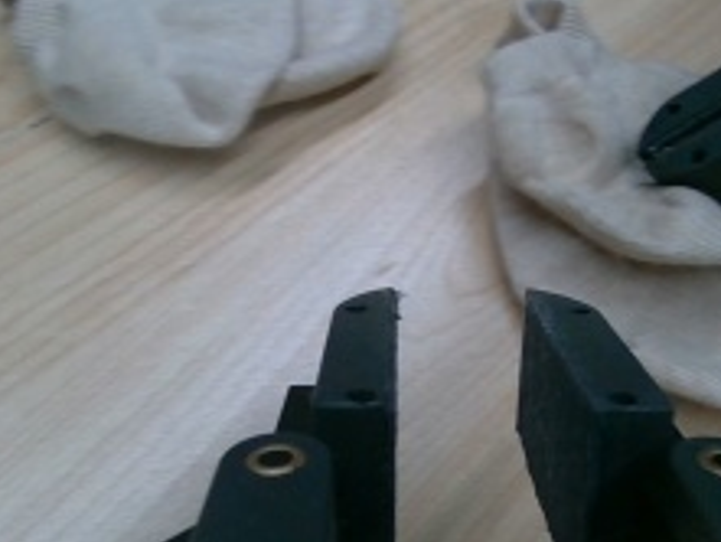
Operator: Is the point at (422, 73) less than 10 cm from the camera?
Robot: No
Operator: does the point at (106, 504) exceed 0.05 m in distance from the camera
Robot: Yes
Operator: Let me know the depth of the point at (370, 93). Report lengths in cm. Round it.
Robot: Around 19 cm
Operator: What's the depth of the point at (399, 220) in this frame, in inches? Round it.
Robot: Around 7 in
